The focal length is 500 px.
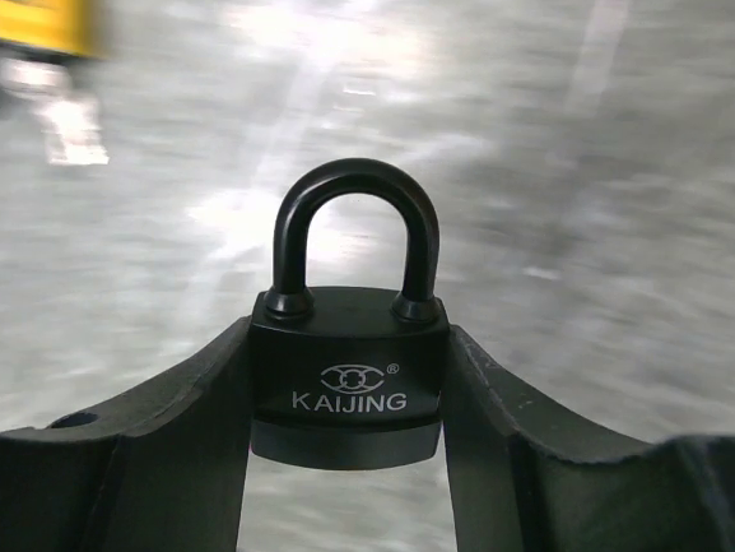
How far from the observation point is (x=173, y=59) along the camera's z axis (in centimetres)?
25.1

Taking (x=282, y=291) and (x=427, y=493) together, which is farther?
(x=427, y=493)

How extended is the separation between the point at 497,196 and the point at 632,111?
7.0 cm

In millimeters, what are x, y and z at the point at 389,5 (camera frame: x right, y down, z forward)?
(10, -123, 225)

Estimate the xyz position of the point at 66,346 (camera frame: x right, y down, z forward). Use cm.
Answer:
(-19.4, 4.5, 32.3)

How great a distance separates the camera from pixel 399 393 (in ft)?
0.417

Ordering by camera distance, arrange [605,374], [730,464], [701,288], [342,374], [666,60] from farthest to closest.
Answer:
1. [605,374]
2. [701,288]
3. [666,60]
4. [342,374]
5. [730,464]

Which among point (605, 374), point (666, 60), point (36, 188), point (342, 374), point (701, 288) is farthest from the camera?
point (36, 188)

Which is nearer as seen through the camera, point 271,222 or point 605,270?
point 605,270

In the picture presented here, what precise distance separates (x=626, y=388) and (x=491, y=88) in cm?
17.2

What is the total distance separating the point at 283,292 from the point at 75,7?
205 millimetres

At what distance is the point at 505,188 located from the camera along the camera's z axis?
242 millimetres

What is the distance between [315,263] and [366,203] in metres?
0.044

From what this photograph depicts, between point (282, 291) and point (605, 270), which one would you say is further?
point (605, 270)

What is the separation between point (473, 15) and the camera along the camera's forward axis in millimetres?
220

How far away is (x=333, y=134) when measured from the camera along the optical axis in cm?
24.9

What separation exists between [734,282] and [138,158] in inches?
12.30

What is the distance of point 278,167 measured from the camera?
0.850 ft

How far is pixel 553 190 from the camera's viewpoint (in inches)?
9.38

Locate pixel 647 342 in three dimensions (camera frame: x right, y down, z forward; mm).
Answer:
(145, 34, 254)

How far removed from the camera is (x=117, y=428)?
0.071 meters

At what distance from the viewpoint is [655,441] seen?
27.1cm

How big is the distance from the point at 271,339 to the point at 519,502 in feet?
0.235
